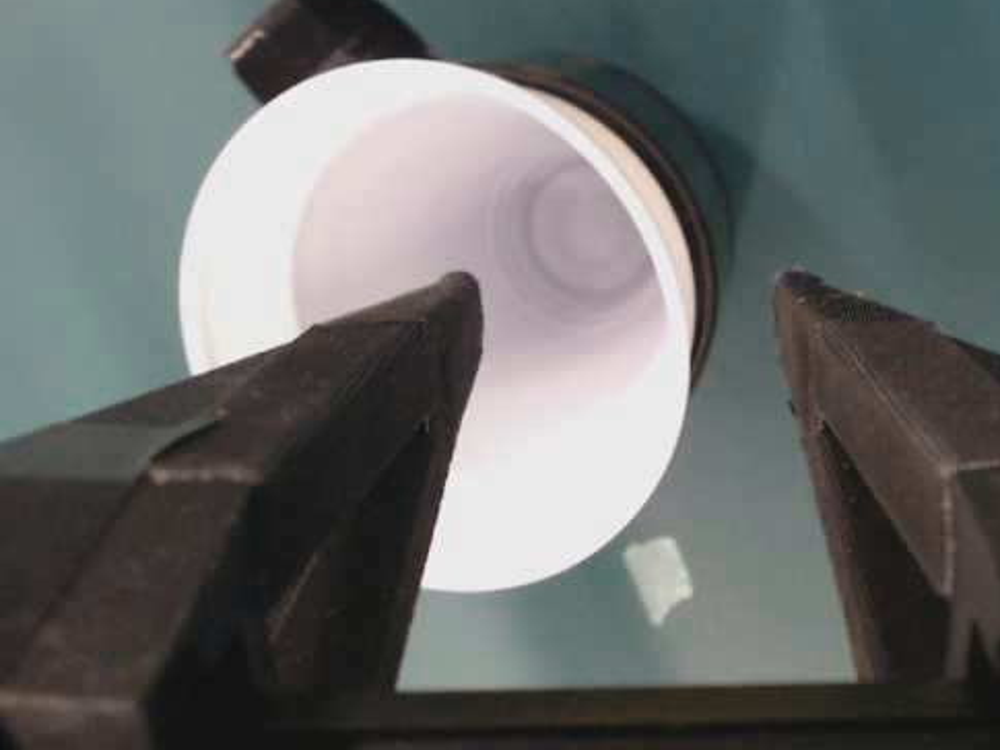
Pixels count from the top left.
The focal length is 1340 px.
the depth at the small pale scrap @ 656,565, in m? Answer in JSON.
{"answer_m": 0.295}

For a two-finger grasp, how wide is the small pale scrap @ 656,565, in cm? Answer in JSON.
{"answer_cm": 1.2}

